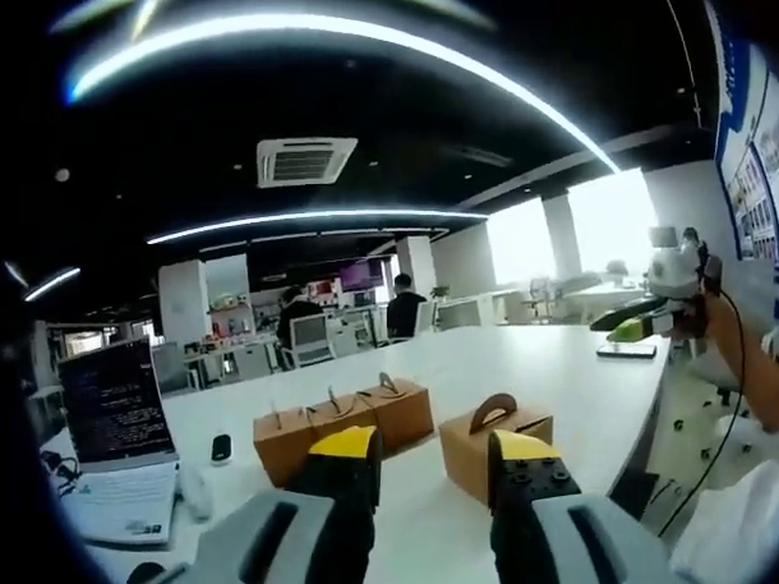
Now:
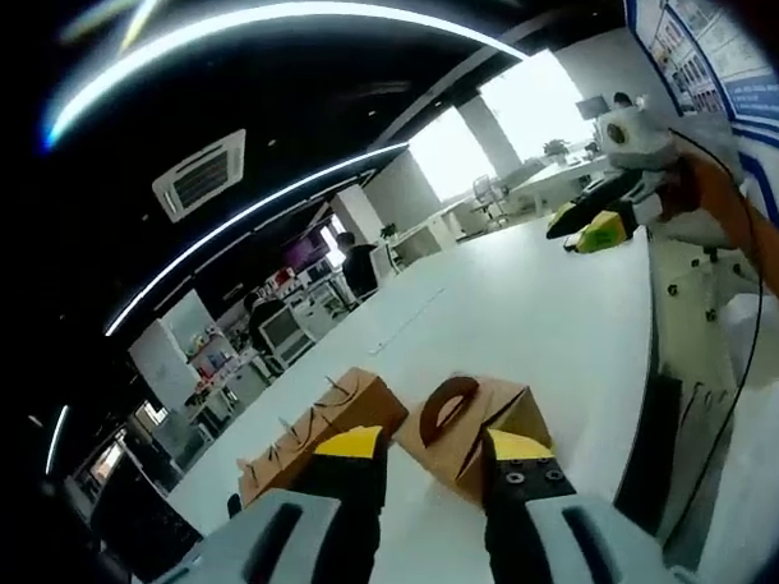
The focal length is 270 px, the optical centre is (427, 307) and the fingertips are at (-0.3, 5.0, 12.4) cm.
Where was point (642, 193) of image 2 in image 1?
[662, 312]
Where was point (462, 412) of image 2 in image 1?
[502, 421]
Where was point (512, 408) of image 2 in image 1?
[537, 427]
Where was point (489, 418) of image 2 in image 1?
[518, 428]
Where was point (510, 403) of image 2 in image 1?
[536, 422]
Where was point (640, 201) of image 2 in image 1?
[658, 316]
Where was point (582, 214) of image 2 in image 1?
[621, 317]
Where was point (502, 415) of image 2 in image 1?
[528, 429]
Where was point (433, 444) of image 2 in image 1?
[474, 434]
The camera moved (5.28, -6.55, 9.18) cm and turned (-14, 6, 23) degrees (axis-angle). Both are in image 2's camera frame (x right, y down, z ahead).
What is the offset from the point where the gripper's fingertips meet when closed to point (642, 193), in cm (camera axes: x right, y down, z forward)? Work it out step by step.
Match in image 1: (662, 312)
Lens distortion: too large to triangulate
Depth by eye: about 16.1 cm
Right of the camera: about 18.7 cm
Down from the camera: about -9.9 cm
From the fingertips = (right, down, depth) - fingertips = (18.7, -9.9, 16.1) - (-0.3, 5.0, 12.4) = (19.0, -14.9, 3.7) cm
Is that point where the fingertips would close? no
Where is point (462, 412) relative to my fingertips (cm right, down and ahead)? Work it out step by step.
Match in image 1: (502, 421)
Lens distortion: small
Without the rotation = (502, 421) rotated by (14, -6, -23) degrees = (492, 320)
Parallax in y = 320 - 412 = -92 px
Pixels from centre = 320 - 307 = 13 px
Depth = (focal length * move down - pixels from centre * move ahead) / parallax = (270 * (-6.55) - 13 * 9.18) / (-92) = (-1768.5 - 119.34) / (-92) = -1887.84 / (-92) = 20.5 cm
Right of the camera: about 2.9 cm
Down from the camera: about 8.4 cm
From the fingertips = (right, down, depth) - fingertips = (2.9, 8.4, 20.5) - (-0.3, 5.0, 12.4) = (3.2, 3.4, 8.1) cm
Is that point where the fingertips would close? no
